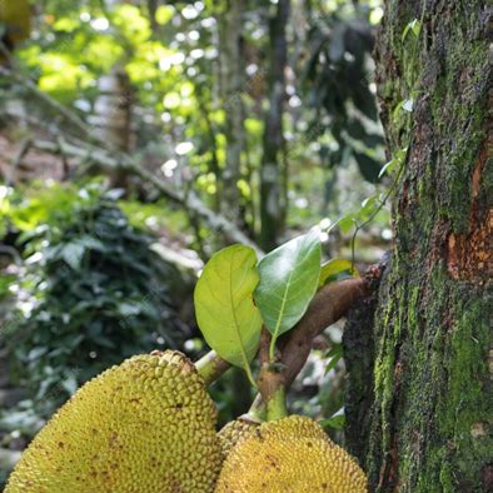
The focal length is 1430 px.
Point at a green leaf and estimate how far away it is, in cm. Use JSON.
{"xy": [230, 304], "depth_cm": 160.5}
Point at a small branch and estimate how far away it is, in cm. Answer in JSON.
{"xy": [308, 332], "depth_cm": 163.3}
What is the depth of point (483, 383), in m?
1.377
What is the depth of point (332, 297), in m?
1.631
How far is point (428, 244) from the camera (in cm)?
144.8
